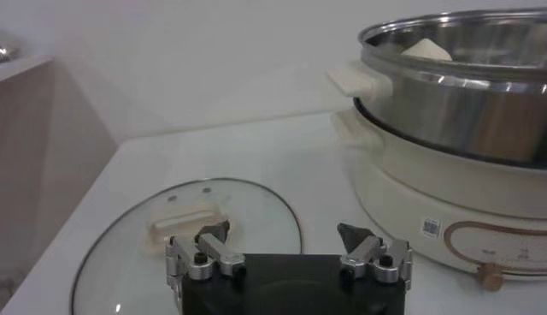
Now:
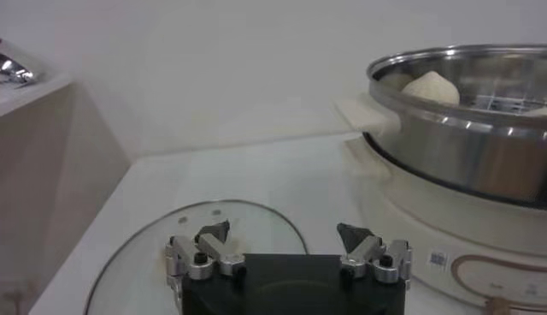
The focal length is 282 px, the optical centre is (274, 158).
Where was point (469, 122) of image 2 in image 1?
[466, 80]
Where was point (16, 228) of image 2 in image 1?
[2, 215]
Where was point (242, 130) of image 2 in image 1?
[232, 109]
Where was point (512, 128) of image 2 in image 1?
[510, 83]
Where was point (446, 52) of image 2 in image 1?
[440, 19]
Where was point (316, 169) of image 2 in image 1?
[308, 147]
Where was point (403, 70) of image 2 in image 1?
[396, 39]
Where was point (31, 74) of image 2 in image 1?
[4, 51]
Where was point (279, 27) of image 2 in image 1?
out of view
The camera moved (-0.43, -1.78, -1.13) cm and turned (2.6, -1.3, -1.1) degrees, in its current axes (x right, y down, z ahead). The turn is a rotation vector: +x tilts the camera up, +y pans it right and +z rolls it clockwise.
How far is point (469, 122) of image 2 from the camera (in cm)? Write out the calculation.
Same point in image 1: (466, 80)
Lens distortion: small
With the camera's turn undone = (466, 80) rotated by (-2.6, 1.3, 1.1) degrees = (475, 96)
Parallax in y = 96 - 122 = -26 px
Pixels from centre = 96 - 158 = -62 px
Depth = (focal length * move down - pixels from centre * move ahead) / parallax = (282 * (-1.78) - (-62) * (-1.13)) / (-26) = (-501.96 - 70.06) / (-26) = -572.02 / (-26) = 22.0 cm
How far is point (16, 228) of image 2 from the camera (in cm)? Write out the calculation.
Same point in image 1: (2, 215)
Lens distortion: small
With the camera's turn undone = (2, 215) rotated by (-2.6, 1.3, 1.1) degrees = (10, 222)
Parallax in x = 10 - 16 = -6 px, too small to triangulate
Estimated depth ≈ 76.3 cm
